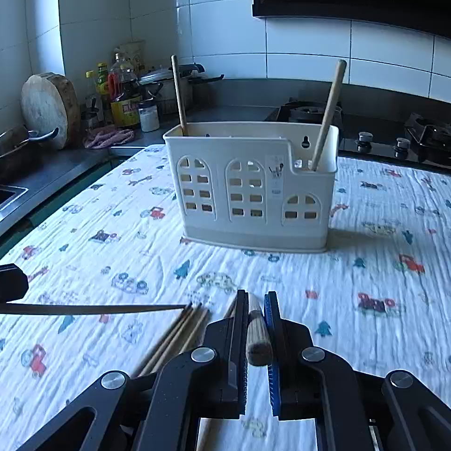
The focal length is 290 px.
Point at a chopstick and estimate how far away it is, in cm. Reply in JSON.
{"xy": [340, 64], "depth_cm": 18.0}
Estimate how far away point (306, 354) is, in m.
0.080
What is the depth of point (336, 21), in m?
0.835
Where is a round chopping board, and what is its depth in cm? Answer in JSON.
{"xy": [48, 96], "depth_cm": 69.4}
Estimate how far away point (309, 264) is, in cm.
33.3
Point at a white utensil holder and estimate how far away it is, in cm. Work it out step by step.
Location: (246, 189)
Opposite edges: (174, 182), (332, 189)
Span in pixels = √((332 − 174)² + (189 − 182)²) = 158 px
Physical span ≈ 18.4 cm
Distance = focal length × physical span / span in pixels = 290 × 18.4 / 158 = 33.8 cm
